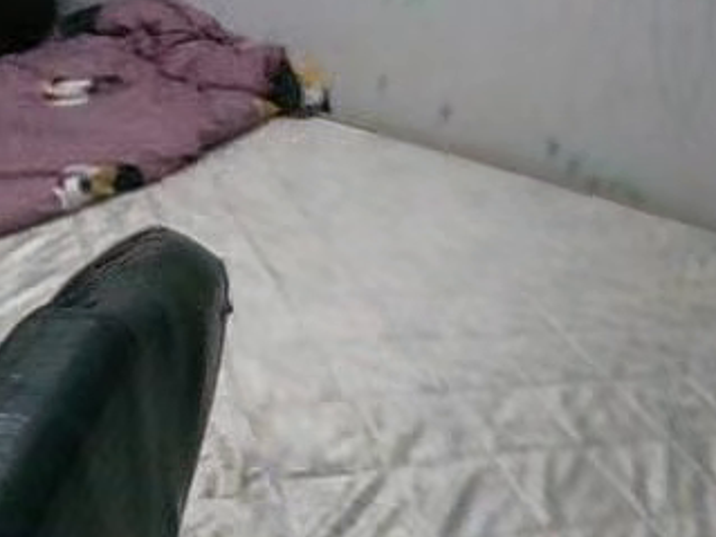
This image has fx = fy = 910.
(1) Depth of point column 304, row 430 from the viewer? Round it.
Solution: 81 cm
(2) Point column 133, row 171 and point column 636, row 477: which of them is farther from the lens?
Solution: Point column 133, row 171
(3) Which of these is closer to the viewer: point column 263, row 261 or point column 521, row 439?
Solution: Point column 521, row 439
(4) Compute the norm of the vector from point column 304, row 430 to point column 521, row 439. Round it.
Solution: 20 cm
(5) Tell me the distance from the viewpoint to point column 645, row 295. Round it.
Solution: 113 cm
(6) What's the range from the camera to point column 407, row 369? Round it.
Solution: 91 cm
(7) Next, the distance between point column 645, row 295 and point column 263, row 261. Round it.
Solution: 48 cm
